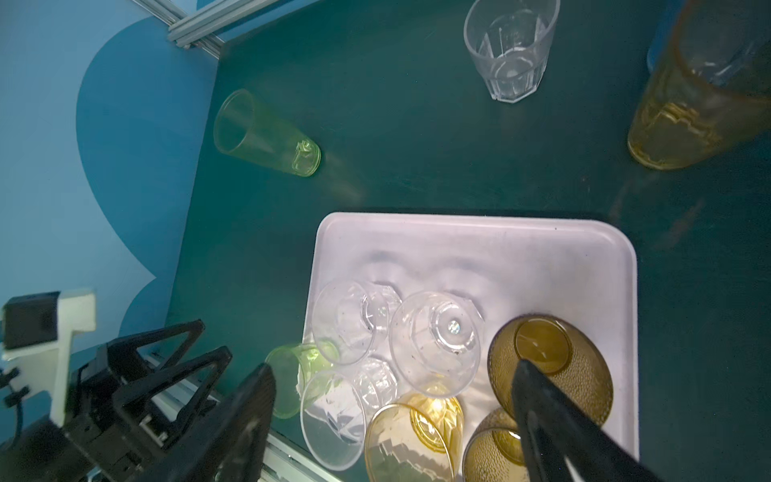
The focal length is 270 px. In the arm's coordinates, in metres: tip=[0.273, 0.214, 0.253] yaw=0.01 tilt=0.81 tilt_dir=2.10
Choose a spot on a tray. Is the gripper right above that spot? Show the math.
Tray: pixel (523, 265)
Where the gripper would land: (486, 322)
Error right in the picture ≈ 0.042 m
Error up in the picture ≈ 0.058 m
Picture right, in the arm's axes = (cos(yaw), sin(yaw)) = (cos(0.01), sin(0.01)) = (1.000, 0.010)
Picture up, in the arm's axes = (-sin(yaw), cos(yaw)) = (-0.010, 1.000)
Move = error right · picture right + error up · picture up = 0.042 · (1.000, 0.010) + 0.058 · (-0.010, 1.000) = (0.041, 0.058) m
Goal = tip + move = (0.273, 0.214) + (0.041, 0.058) = (0.314, 0.272) m
Length of the move = √(0.041² + 0.058²) = 0.071 m
Lined up (within 0.02 m)? 0.071 ≥ 0.02, so no
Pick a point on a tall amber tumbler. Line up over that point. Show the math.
Tall amber tumbler: pixel (670, 137)
Where the gripper would land: (486, 322)
Error right in the picture ≈ 0.155 m
Error up in the picture ≈ 0.141 m
Picture right, in the arm's axes = (cos(yaw), sin(yaw)) = (cos(0.01), sin(0.01)) = (1.000, 0.010)
Picture up, in the arm's axes = (-sin(yaw), cos(yaw)) = (-0.010, 1.000)
Move = error right · picture right + error up · picture up = 0.155 · (1.000, 0.010) + 0.141 · (-0.010, 1.000) = (0.154, 0.143) m
Goal = tip + move = (0.273, 0.214) + (0.154, 0.143) = (0.427, 0.357) m
Length of the move = √(0.154² + 0.143²) = 0.210 m
Lined up before moving (within 0.02 m)? 0.210 ≥ 0.02, so no
